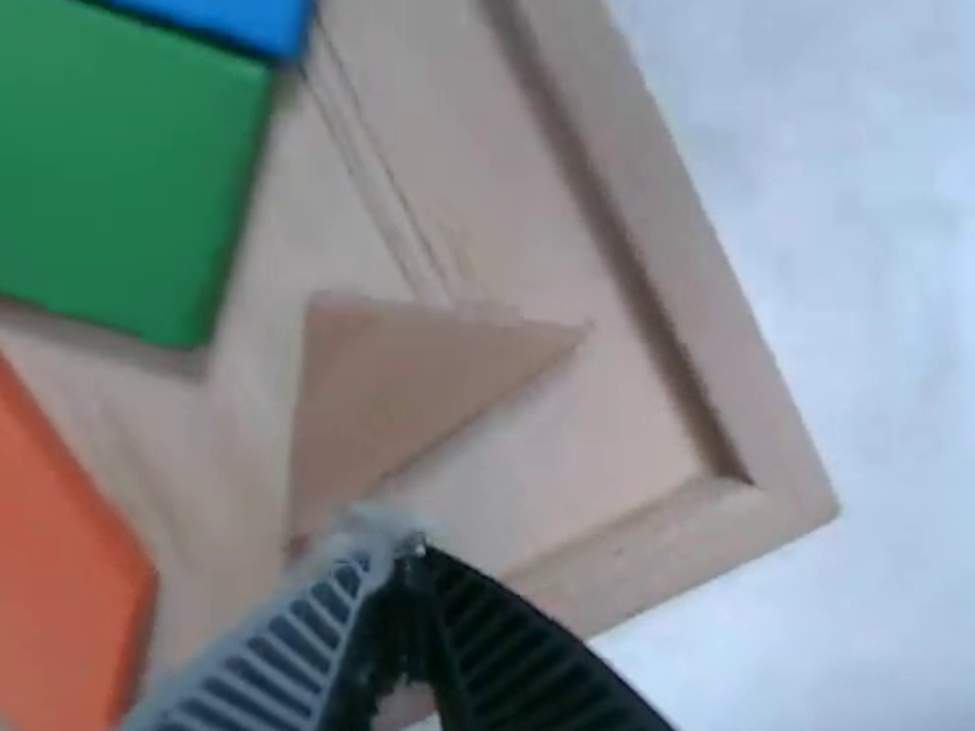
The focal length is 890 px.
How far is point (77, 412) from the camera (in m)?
0.12
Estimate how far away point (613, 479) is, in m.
0.13
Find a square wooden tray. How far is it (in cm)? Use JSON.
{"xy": [692, 355], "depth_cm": 12.4}
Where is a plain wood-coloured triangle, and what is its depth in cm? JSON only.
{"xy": [418, 377], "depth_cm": 12.3}
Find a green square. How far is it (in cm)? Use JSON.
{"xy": [81, 152], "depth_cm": 10.9}
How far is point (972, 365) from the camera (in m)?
0.13
